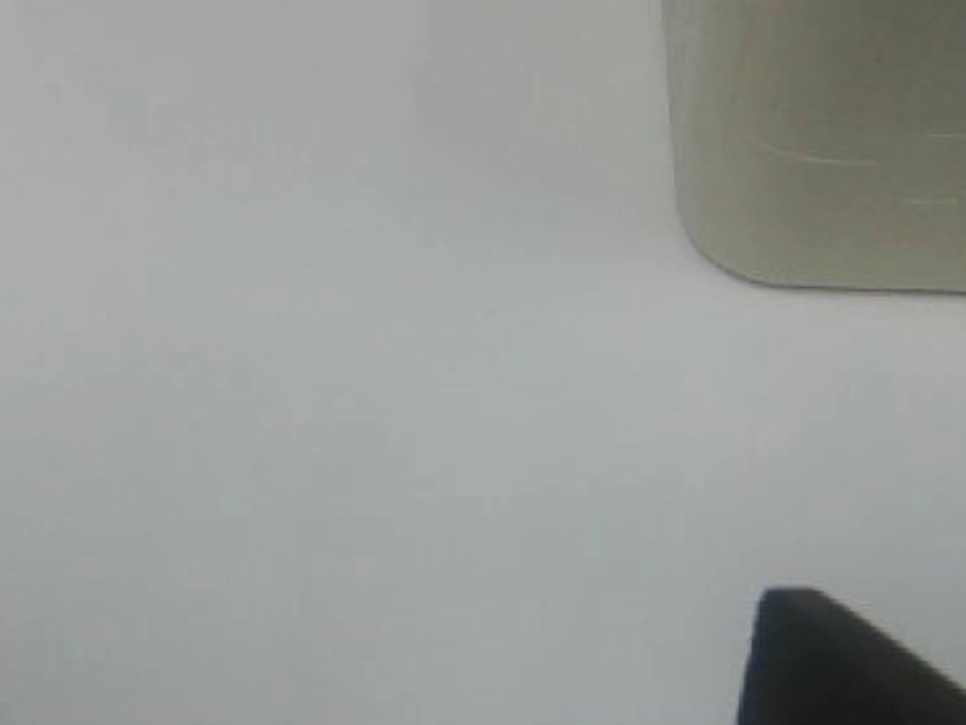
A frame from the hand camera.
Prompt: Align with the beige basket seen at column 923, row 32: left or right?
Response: right

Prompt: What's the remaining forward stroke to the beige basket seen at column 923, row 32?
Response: 20.1 centimetres

